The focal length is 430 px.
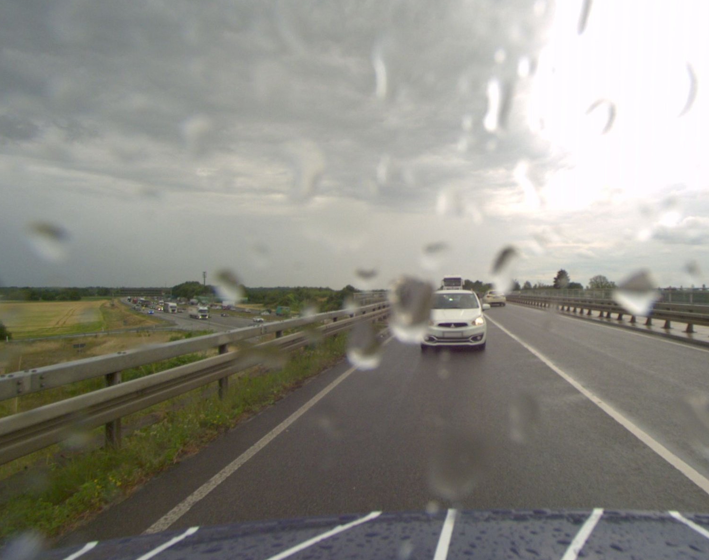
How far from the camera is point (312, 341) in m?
9.64

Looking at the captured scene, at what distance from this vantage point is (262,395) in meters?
6.99

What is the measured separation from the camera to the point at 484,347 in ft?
35.2

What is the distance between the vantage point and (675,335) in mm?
11156

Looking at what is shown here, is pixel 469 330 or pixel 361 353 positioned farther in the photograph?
pixel 361 353

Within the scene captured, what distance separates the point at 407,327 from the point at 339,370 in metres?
9.49

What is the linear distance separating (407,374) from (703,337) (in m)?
9.10

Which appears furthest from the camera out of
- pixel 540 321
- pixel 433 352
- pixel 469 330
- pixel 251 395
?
pixel 540 321

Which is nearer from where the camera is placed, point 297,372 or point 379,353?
point 297,372

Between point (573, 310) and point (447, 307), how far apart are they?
16.3 m

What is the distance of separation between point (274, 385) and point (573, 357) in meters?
6.40

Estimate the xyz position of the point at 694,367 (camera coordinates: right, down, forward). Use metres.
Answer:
(6.68, 1.71, 7.19)

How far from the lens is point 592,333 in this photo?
13.4 m

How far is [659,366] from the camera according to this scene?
7.36m

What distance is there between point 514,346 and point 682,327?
719cm

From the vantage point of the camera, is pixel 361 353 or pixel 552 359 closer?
pixel 552 359

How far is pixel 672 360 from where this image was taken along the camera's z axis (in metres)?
8.01

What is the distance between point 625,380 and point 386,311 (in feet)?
42.4

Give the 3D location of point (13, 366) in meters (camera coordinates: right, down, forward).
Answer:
(-40.97, 10.99, 65.31)

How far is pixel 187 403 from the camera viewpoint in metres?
5.30

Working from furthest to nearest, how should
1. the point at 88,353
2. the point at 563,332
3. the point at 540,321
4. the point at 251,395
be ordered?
the point at 88,353 > the point at 540,321 > the point at 563,332 > the point at 251,395

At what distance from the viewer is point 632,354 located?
29.0ft

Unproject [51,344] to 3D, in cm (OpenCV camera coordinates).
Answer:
(-4821, 1090, 8522)
